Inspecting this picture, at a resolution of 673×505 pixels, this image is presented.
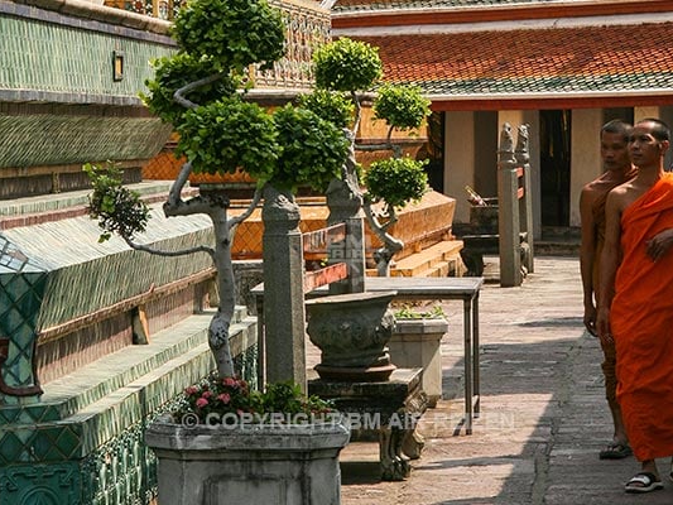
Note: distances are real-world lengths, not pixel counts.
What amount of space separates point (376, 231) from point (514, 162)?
13.7 metres

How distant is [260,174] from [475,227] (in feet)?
87.3

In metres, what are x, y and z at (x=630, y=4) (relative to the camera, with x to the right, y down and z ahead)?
(5.01, -4.23, 44.55)

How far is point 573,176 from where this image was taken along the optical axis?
45.0 metres

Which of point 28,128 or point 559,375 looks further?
point 559,375

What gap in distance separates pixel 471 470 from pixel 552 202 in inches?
1320

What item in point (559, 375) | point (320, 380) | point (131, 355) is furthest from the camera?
point (559, 375)

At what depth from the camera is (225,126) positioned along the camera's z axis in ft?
32.9

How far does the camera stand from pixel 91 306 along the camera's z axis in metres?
10.8

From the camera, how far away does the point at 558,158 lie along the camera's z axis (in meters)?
47.8

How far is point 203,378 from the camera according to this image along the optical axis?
509 inches

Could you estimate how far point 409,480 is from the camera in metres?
14.1

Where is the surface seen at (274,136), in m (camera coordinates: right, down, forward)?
(-0.24, -0.45, 10.24)

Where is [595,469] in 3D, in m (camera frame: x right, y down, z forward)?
(1.41, 1.18, 14.27)

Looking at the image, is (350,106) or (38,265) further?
(350,106)

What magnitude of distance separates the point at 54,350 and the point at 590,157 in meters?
35.0

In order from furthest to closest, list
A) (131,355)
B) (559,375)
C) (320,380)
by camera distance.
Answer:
(559,375) > (320,380) > (131,355)

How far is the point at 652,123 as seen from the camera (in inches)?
538

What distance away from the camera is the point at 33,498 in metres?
9.75

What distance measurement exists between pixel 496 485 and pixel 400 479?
0.56 meters

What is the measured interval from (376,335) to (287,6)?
10.6 metres

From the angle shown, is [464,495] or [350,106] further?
[350,106]

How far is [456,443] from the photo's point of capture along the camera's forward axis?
51.7 ft
